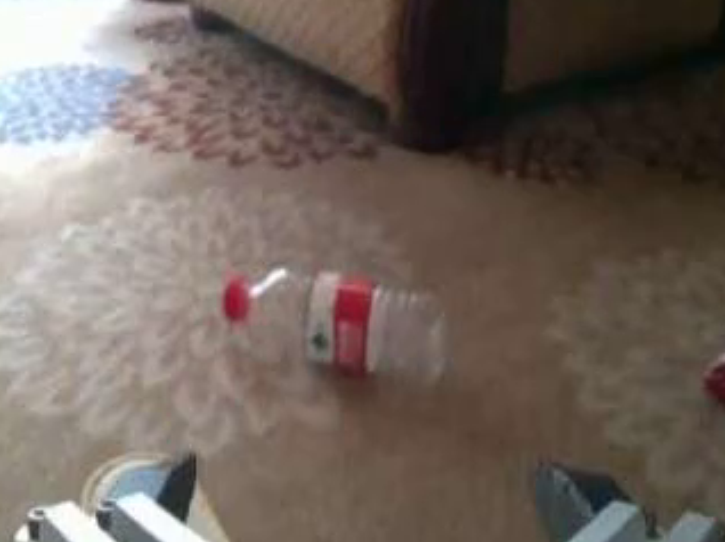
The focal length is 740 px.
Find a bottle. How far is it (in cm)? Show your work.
Position in the image: (359, 329)
Opposite edges: (224, 293), (445, 348)
Apparent size = √((445 - 224)² + (348 - 293)²) = 228 px
Real size ≈ 21.4 cm
Distance from the camera = focal length · real size / apparent size = 740 · 21.4 / 228 = 69.5 cm
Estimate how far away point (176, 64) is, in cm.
145.0
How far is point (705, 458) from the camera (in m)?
0.605
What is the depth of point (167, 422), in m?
0.638
